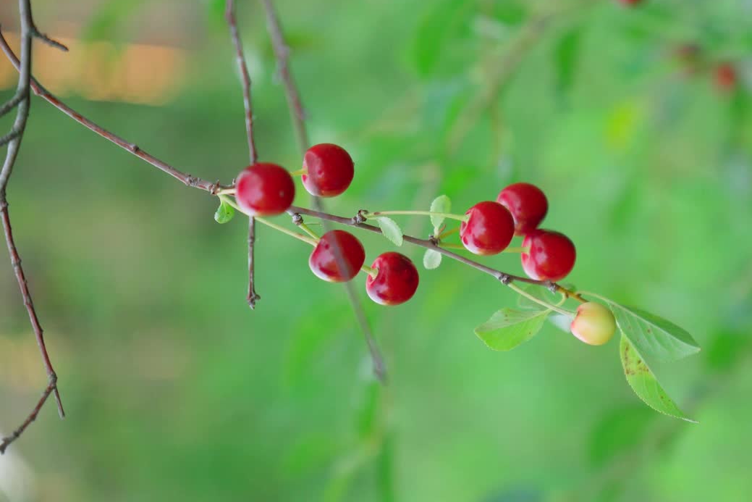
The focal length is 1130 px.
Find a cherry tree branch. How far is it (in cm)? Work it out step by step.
Position in the image: (437, 248)
Endpoints: (290, 207), (582, 299)
Size in pixels = √((582 - 290)² + (299 - 207)²) = 306 px
Actual size ≈ 9.3 cm
Depth = focal length · actual size / size in pixels = 1130 · 9.3 / 306 = 34.3 cm
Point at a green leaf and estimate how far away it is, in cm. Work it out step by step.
Position in the image: (654, 334)
Endpoints: (606, 300), (695, 353)
Size in pixels = √((695 - 606)² + (353 - 300)²) = 104 px
Actual size ≈ 3.2 cm
Depth = focal length · actual size / size in pixels = 1130 · 3.2 / 104 = 34.8 cm
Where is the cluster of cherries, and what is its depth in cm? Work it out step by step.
Position in the image: (396, 266)
Endpoints: (235, 197), (575, 253)
Size in pixels = √((575 - 235)² + (253 - 197)²) = 345 px
Actual size ≈ 10.8 cm
Depth = focal length · actual size / size in pixels = 1130 · 10.8 / 345 = 35.4 cm
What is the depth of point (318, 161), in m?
0.343
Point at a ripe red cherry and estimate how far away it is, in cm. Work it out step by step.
Position in the image: (264, 189)
Endpoints: (235, 191), (294, 188)
Size in pixels = √((294 - 235)² + (191 - 188)²) = 59 px
Actual size ≈ 1.7 cm
Depth = focal length · actual size / size in pixels = 1130 · 1.7 / 59 = 32.6 cm
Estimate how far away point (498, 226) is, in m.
0.355
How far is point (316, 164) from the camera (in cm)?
34.3
